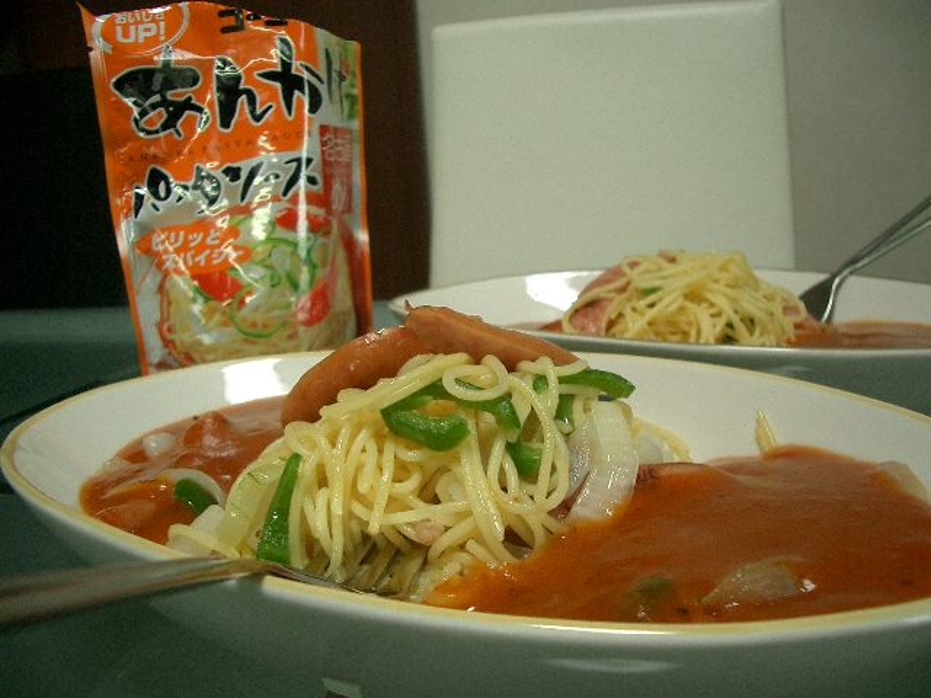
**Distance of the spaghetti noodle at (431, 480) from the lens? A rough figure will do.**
14 inches

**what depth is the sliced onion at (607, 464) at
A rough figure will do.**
13 inches

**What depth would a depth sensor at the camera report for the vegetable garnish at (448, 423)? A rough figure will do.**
13 inches

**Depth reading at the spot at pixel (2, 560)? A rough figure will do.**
14 inches

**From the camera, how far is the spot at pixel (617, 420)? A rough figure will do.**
14 inches

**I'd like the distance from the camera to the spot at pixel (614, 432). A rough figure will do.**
14 inches

